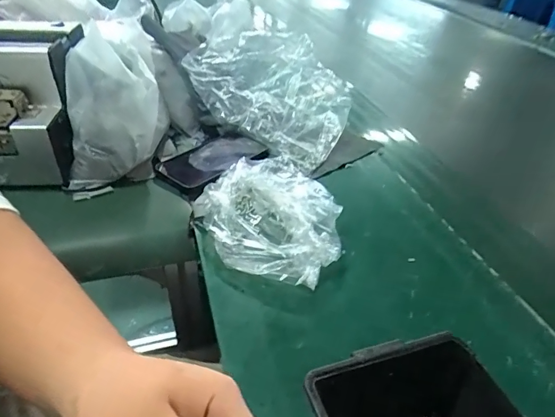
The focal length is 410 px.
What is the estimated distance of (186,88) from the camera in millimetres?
619

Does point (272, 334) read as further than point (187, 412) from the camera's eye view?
Yes

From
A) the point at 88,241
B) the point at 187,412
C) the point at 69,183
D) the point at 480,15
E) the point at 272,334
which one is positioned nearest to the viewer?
the point at 187,412

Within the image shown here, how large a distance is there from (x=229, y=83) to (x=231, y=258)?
0.34m

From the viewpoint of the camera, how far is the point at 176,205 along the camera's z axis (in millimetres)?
484

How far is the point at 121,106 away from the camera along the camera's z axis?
19.55 inches

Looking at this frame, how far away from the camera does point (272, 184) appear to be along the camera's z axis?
1.577ft

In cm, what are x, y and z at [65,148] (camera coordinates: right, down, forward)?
(-25.1, -7.2, 48.8)

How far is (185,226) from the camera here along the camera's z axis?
46.0 cm

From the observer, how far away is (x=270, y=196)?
1.546ft

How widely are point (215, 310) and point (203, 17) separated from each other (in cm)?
68.5

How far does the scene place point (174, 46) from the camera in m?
0.65

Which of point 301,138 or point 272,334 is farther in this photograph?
point 301,138

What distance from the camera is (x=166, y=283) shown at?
0.51 metres

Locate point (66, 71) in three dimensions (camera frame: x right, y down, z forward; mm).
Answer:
(-238, -155, 465)

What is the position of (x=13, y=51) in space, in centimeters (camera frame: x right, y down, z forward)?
(-29.7, -17.7, 46.3)

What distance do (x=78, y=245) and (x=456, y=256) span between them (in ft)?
1.33

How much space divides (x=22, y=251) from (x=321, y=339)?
0.788 feet

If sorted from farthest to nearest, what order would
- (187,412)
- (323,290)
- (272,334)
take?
(323,290), (272,334), (187,412)

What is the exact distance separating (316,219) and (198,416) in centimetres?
26.5

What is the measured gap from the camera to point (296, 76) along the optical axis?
0.70m

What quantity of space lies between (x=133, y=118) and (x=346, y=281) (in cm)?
32.4
